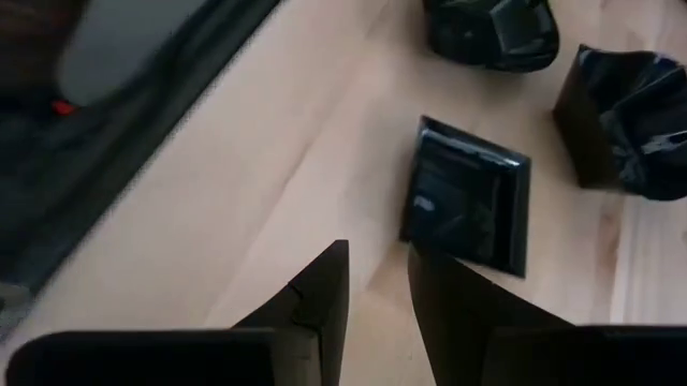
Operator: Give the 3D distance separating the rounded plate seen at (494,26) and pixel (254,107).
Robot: 13.9 centimetres
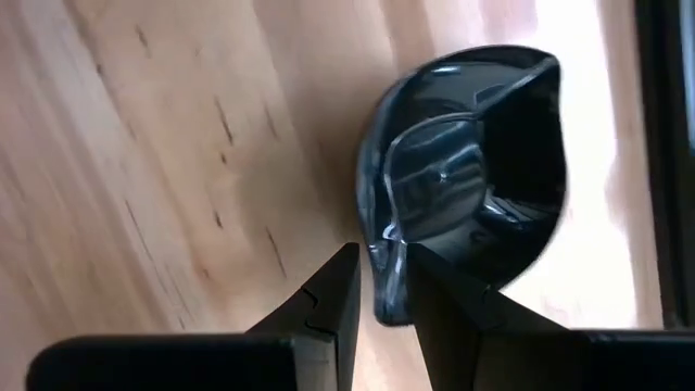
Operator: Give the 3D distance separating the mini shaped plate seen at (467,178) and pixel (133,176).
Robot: 11.0 centimetres
